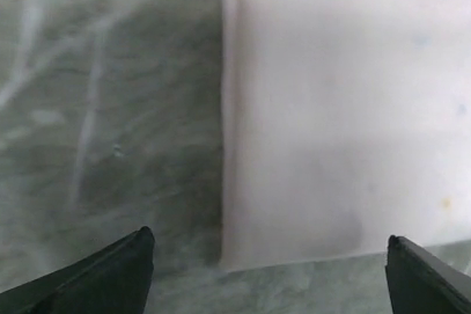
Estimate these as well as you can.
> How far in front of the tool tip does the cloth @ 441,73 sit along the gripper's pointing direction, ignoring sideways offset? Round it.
Still 8 centimeters.
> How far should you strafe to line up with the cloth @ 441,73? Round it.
Estimate: 7 centimeters right.
